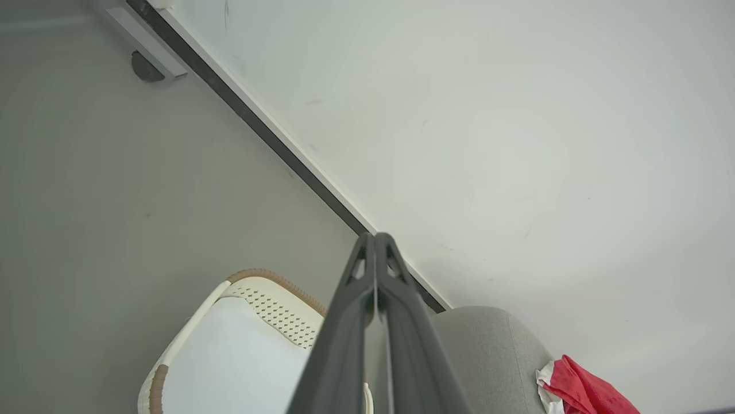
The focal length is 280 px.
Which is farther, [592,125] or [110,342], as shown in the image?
[592,125]

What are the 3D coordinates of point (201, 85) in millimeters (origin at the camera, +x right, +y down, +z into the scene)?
(-418, -335, 681)

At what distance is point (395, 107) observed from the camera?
65.9 centimetres

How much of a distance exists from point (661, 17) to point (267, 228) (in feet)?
2.908

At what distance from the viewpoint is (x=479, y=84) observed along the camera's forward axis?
1.966 ft

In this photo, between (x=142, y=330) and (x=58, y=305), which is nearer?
(x=58, y=305)

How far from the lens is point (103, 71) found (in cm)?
51.0

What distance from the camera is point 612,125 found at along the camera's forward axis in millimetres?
592

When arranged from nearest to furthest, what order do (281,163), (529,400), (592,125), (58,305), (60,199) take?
(58,305)
(60,199)
(529,400)
(592,125)
(281,163)

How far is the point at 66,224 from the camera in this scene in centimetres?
38.0

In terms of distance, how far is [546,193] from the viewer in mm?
713

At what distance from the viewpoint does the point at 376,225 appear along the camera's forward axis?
2.874 ft

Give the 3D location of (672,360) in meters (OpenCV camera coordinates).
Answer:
(1.141, 0.532, 0.982)

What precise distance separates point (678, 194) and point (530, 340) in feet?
1.675

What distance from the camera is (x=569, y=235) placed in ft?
2.526

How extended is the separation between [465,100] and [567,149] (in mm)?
267

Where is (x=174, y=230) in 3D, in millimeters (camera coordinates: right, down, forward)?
(-348, 19, 493)

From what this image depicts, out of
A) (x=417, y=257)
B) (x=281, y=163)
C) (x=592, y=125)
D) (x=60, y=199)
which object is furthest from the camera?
(x=417, y=257)

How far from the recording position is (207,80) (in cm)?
69.1

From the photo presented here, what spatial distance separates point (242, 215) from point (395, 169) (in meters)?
0.397

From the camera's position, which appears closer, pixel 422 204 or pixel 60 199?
pixel 60 199

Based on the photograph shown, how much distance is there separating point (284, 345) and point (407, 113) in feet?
1.839

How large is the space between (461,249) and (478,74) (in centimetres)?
49.7
